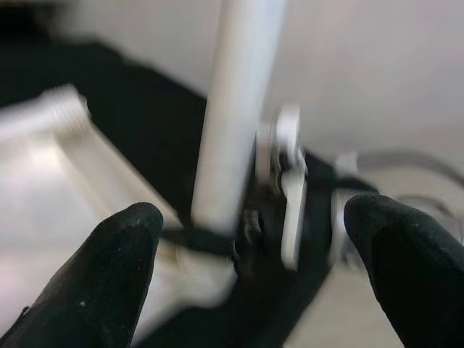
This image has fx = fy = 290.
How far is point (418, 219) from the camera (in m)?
0.073
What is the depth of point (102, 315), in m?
0.059
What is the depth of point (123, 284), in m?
0.068
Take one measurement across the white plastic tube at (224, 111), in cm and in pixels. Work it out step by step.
True span ≈ 3.5 cm
Opposite edges: (206, 109), (258, 117)
Span in the image = sqrt((258 - 206)^2 + (117 - 109)^2) = 53 px
